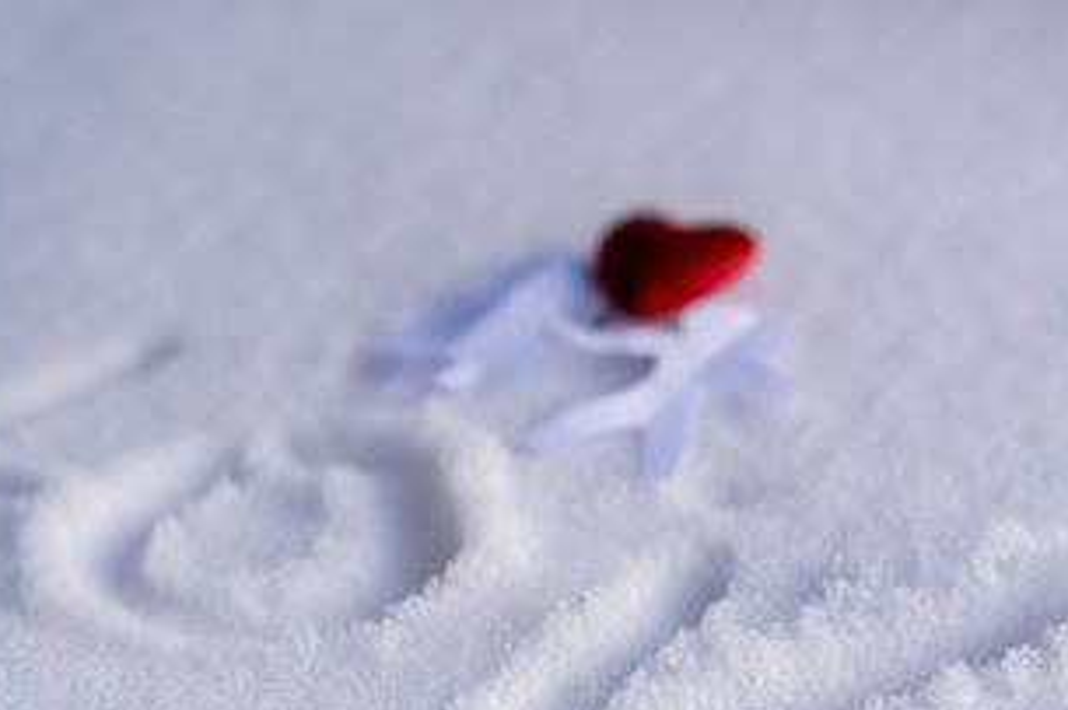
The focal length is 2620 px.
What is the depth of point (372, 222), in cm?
52.3
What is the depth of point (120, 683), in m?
0.411
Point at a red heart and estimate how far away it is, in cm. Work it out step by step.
Location: (667, 264)
Edge pixels: (597, 274), (751, 250)
Apparent span = sqrt((751 - 597)^2 + (274 - 250)^2) = 156 px
Actual span: about 2.9 cm
Depth = focal length * actual span / apparent span = 2620 * 2.9 / 156 = 48.7 cm
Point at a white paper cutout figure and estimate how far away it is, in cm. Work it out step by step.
Location: (670, 379)
Edge pixels: (523, 442), (775, 330)
Apparent span = sqrt((775 - 523)^2 + (442 - 330)^2) = 276 px
Actual span: about 5.0 cm
Depth = focal length * actual span / apparent span = 2620 * 5.0 / 276 = 47.5 cm
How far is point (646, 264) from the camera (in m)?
0.485
